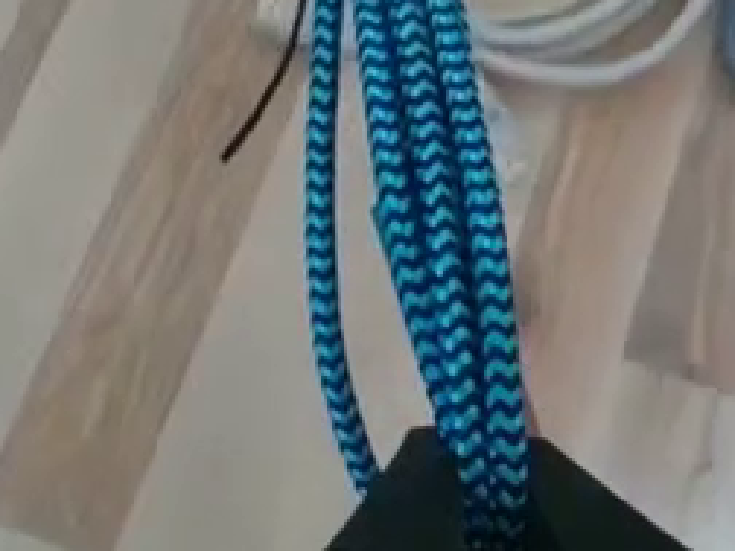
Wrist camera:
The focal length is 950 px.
<question>Estimate depth: the surface at (433, 502). Report lengths in m. A rough figure will do.</question>
<answer>It's 0.08 m away.</answer>
<question>Guess how far the surface at (584, 438) is from the lens. Report lengths in m. A rough figure will do.</question>
<answer>That's 0.30 m.</answer>
<question>The surface at (634, 284) is it farther from camera than the surface at (421, 485)? Reply YES or NO.</question>
<answer>YES</answer>
<question>Tell me the distance from the viewpoint to the surface at (517, 406). Report lengths in m. A rough figure will do.</question>
<answer>Roughly 0.10 m from the viewpoint.</answer>
<question>In this picture, how far from the camera is the surface at (619, 514) (m)? A rough figure will do.</question>
<answer>I'd say 0.08 m.</answer>
<question>What distance is the surface at (88, 397) from the camera at (m)? A rough figure will do.</question>
<answer>That's 0.31 m.</answer>
<question>How far from the surface at (584, 438) is the surface at (433, 502) (m)? A rough figure will do.</question>
<answer>Just about 0.23 m.</answer>
